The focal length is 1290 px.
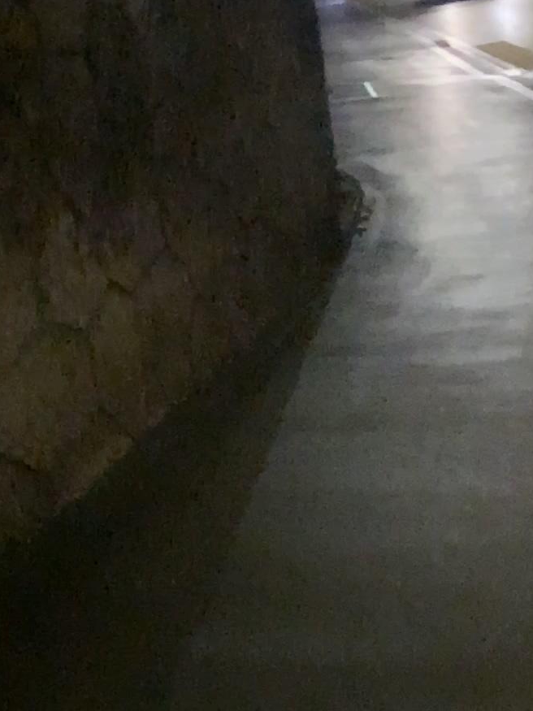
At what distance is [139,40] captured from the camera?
4530 mm

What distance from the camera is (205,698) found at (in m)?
2.71

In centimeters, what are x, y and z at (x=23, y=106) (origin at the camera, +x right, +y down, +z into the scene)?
(-68, -70, 377)

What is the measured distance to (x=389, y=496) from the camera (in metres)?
3.63

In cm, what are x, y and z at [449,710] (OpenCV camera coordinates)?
(37, 72, 255)

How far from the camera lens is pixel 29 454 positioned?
3.70 meters

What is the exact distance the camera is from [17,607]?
325 cm

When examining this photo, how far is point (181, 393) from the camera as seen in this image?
468 cm

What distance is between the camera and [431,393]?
4400 mm

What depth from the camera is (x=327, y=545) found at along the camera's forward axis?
11.1ft

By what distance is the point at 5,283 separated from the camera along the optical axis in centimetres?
361
